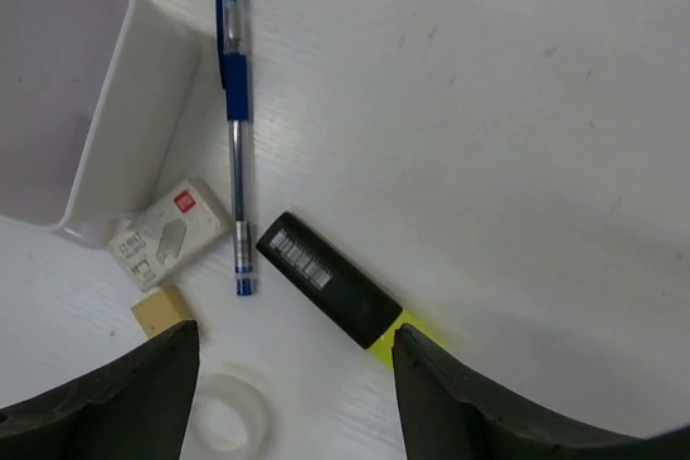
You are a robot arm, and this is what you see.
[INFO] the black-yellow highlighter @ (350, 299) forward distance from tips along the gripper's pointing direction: 57 mm.
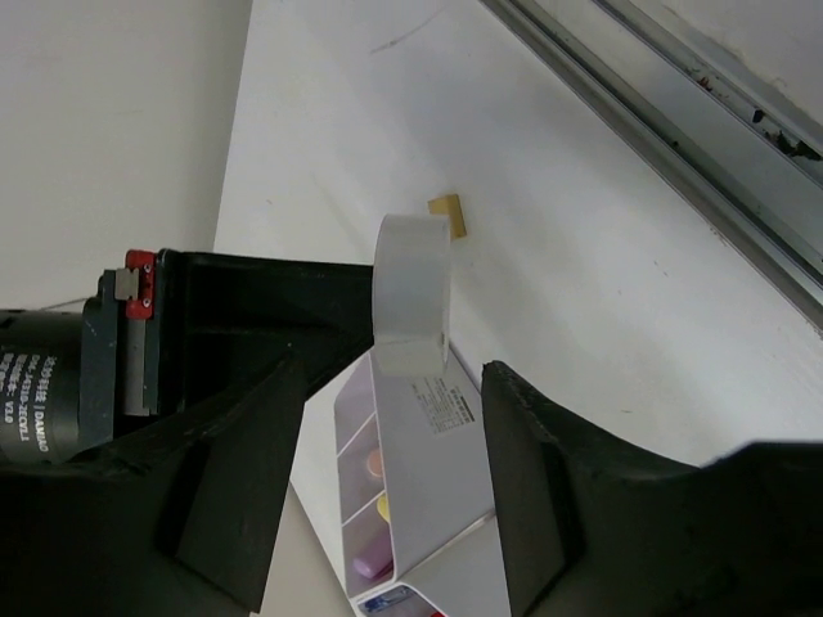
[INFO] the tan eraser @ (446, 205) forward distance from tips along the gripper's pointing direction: 209 mm.
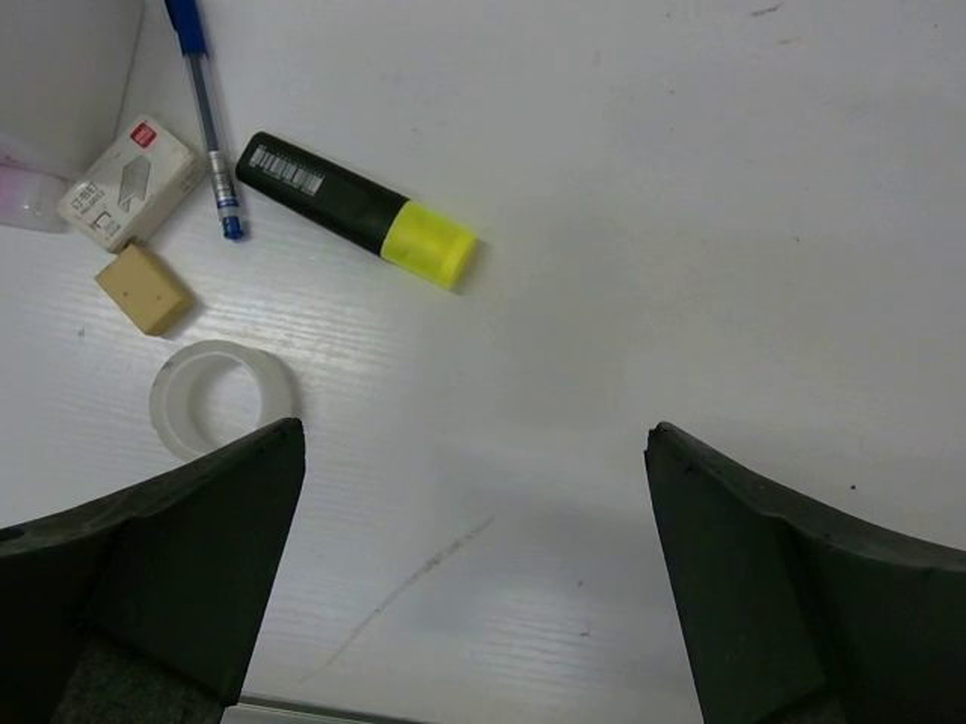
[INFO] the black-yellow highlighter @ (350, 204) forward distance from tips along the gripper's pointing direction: 124 mm.
